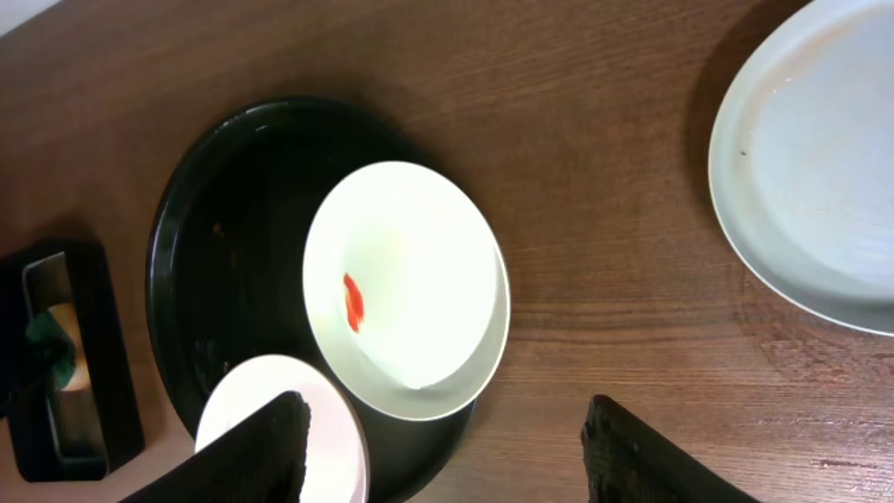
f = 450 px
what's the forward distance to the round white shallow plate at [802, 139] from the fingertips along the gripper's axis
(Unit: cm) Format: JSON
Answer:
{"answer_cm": 18.7}
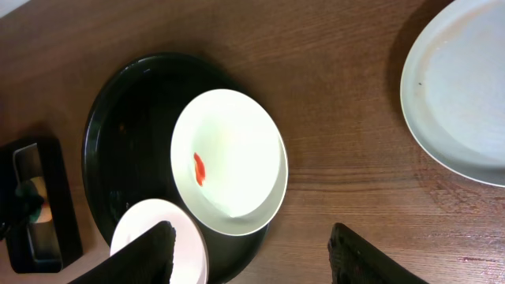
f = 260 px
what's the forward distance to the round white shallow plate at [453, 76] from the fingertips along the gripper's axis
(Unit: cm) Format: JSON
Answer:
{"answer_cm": 18.7}
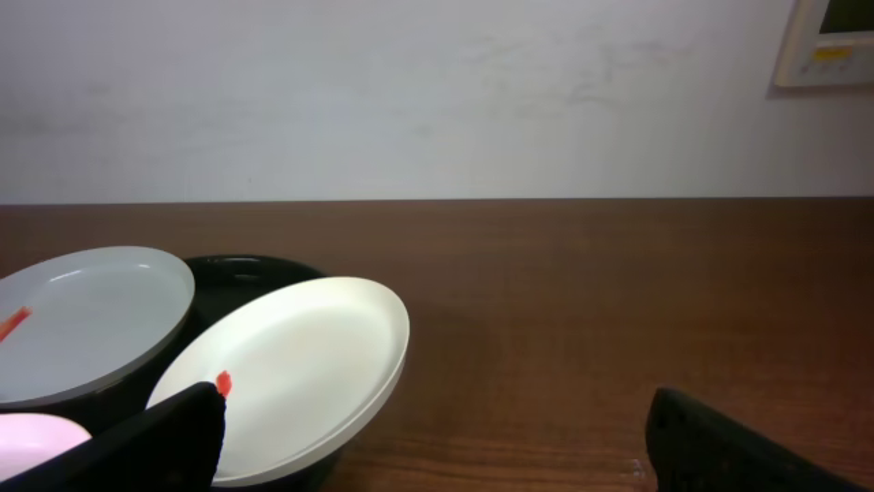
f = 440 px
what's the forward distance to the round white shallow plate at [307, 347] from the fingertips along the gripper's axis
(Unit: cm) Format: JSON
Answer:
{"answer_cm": 21.8}
